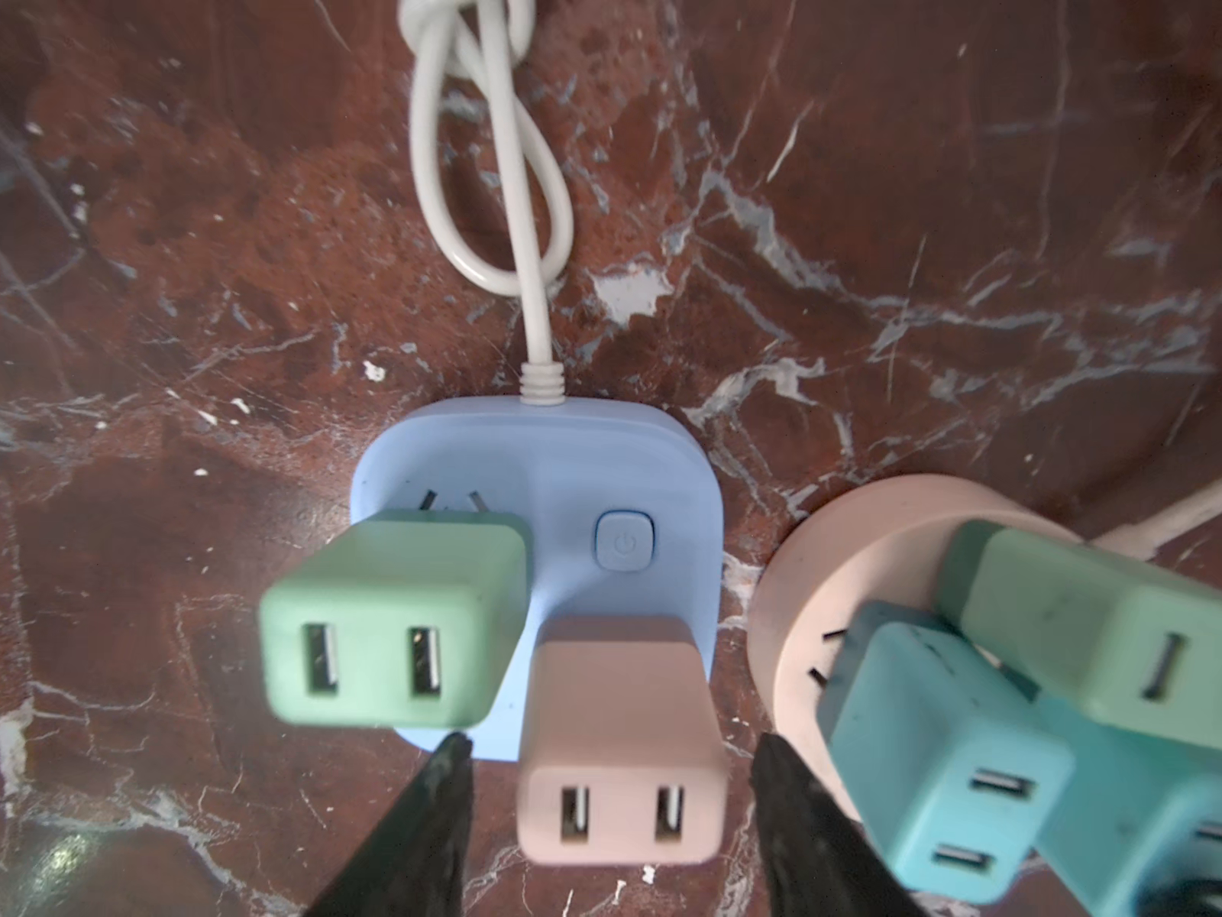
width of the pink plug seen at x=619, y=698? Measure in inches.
1.5 inches
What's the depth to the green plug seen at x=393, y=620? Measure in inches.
3.5 inches
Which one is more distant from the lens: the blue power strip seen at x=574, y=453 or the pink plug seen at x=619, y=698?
The blue power strip
